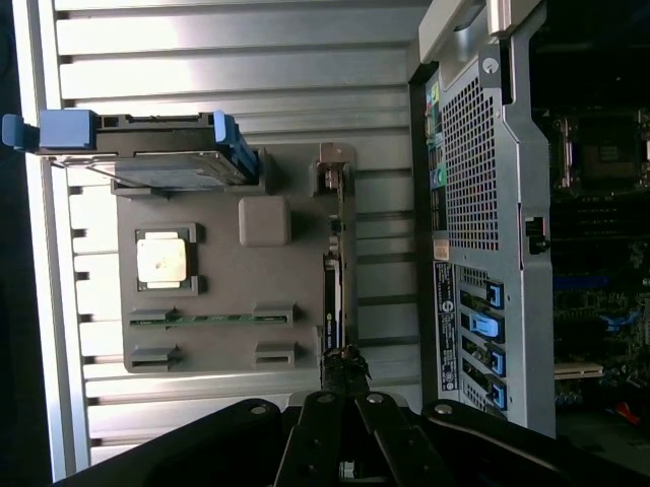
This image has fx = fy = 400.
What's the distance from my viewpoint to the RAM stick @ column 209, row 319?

0.354 m.

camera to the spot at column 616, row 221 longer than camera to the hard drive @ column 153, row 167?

Yes.

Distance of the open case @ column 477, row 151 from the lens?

0.260 m.

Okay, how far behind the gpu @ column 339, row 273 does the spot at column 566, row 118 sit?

0.062 m.

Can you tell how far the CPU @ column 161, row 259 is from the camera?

0.351 m.

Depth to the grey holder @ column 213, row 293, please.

0.368 m.

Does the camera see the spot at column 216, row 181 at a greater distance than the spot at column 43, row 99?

No.

